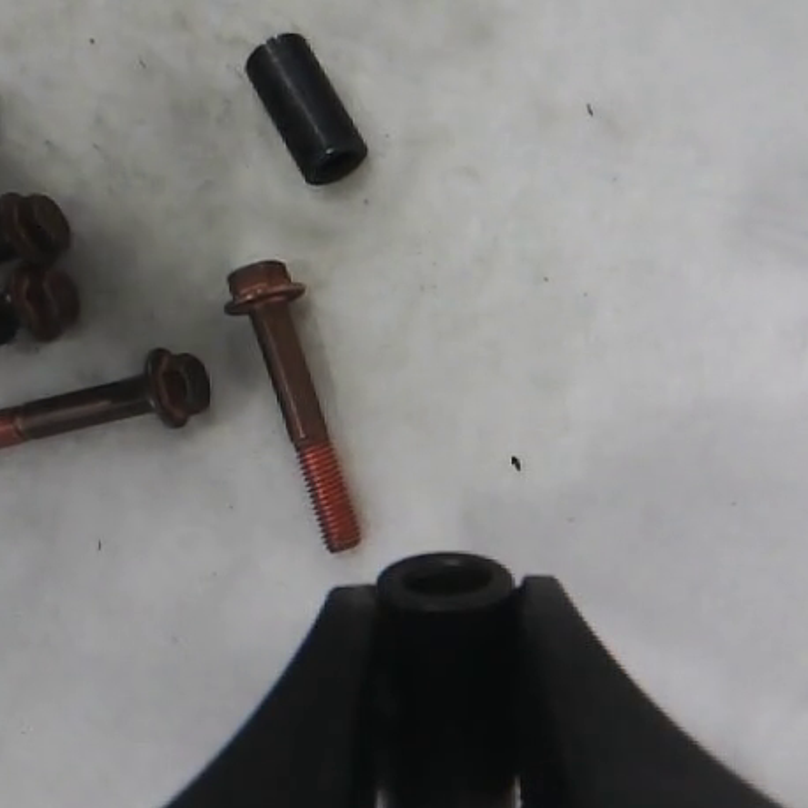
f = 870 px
Question: Which is the more faraway one, the black sleeve at (440,708) or the spare sleeve at (309,110)?
Answer: The spare sleeve

Question: Can you estimate how long the spare sleeve at (309,110) is?
Answer: 0.036 meters

Question: How much is the width of the spare sleeve at (309,110)?
Answer: 0.016 meters

